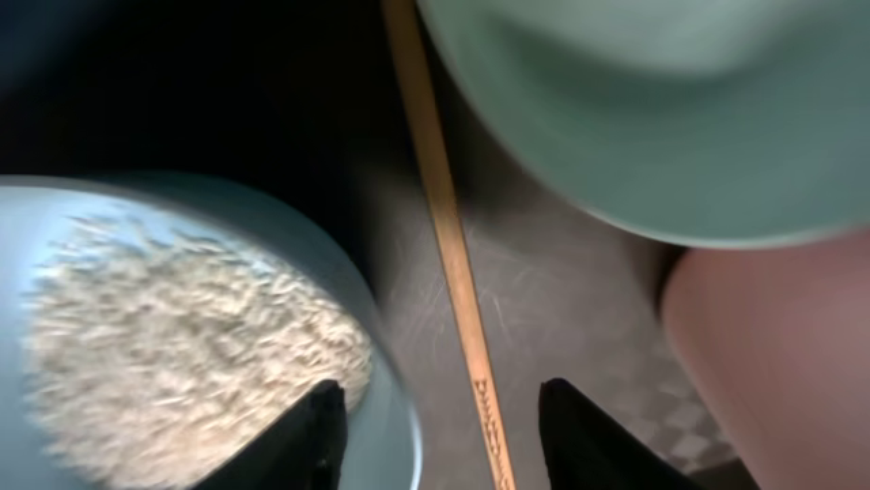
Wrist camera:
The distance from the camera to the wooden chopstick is 99 millimeters.
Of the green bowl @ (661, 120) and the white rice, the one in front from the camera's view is the green bowl.
